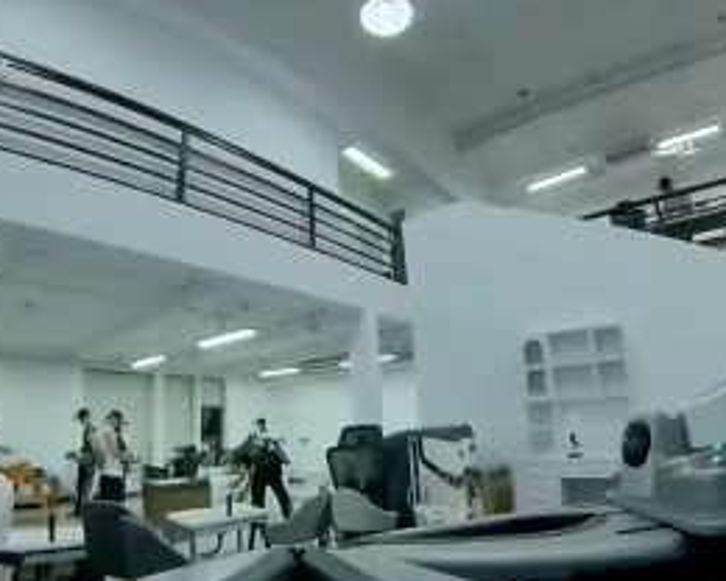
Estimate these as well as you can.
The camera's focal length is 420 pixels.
Okay, how far behind the point at (x=671, y=283) does the point at (x=476, y=356) sit? Round it.
Answer: 3 ft.
Tell me how far into the scene the point at (x=333, y=356) sits, measured from the camera. Round it.
Answer: 21 ft.
Could you figure out which of the point at (x=34, y=6) and the point at (x=506, y=465) is farther away?
Answer: The point at (x=506, y=465).
Between the point at (x=238, y=74) and the point at (x=506, y=465), how far is it? Round it.
Answer: 17 ft.
Which of the two, the point at (x=238, y=74) or the point at (x=350, y=40), is further from the camera?
Answer: The point at (x=350, y=40).
how far the point at (x=350, y=40) from the point at (x=34, y=6)
Round it.
Answer: 13 ft.
